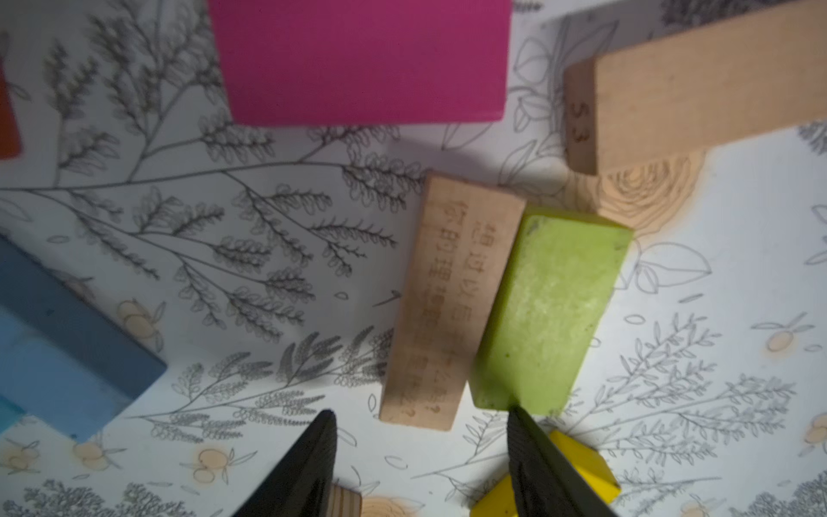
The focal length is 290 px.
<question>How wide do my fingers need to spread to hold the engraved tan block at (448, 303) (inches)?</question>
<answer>1.0 inches</answer>
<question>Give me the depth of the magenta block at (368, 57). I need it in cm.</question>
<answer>5.9 centimetres</answer>
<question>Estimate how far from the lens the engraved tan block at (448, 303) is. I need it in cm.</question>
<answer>8.1 centimetres</answer>
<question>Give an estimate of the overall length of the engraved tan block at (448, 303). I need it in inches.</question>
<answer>2.9 inches</answer>
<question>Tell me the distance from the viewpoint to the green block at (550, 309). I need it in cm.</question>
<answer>8.1 centimetres</answer>
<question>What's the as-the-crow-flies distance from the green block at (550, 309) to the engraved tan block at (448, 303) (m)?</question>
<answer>0.029 metres</answer>
